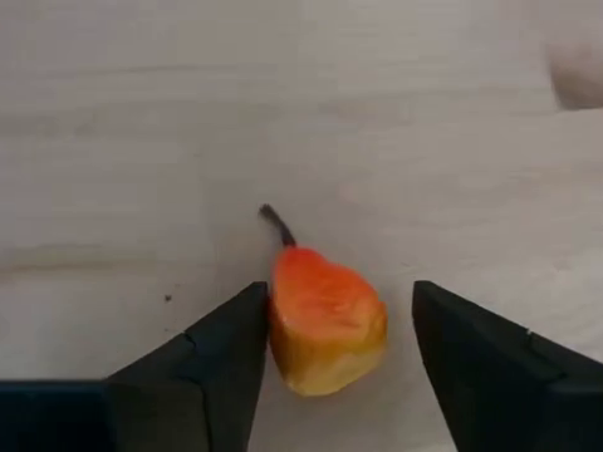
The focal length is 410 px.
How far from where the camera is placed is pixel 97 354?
0.107m

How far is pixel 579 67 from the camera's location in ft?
0.522

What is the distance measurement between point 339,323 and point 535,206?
92 millimetres

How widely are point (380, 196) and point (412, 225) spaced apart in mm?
14

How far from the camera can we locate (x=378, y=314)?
0.099 metres

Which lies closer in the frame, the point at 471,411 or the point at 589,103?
the point at 471,411

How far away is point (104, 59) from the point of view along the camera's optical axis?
4.95 inches

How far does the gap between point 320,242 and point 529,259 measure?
0.072 m

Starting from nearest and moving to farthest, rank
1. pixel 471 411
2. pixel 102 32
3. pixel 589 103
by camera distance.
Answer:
1. pixel 471 411
2. pixel 102 32
3. pixel 589 103

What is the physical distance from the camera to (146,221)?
0.385ft

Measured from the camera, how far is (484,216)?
137 millimetres

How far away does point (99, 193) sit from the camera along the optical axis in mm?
117

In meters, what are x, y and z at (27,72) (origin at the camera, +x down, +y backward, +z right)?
(-0.046, -0.120, -0.082)

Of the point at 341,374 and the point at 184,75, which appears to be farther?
the point at 184,75

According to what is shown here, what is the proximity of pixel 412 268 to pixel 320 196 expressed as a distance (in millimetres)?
37

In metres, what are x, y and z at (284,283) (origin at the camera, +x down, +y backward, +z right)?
(0.014, -0.100, -0.004)

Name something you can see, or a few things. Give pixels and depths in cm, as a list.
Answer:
- dark stem [287, 235]: 12.3 cm

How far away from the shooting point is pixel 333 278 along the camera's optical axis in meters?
0.102
